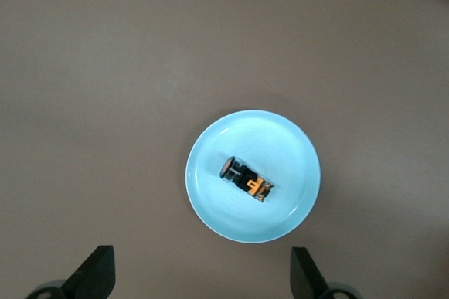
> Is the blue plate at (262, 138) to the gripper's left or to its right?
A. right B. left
A
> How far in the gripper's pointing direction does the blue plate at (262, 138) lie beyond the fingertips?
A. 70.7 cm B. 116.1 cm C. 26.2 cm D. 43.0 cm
C
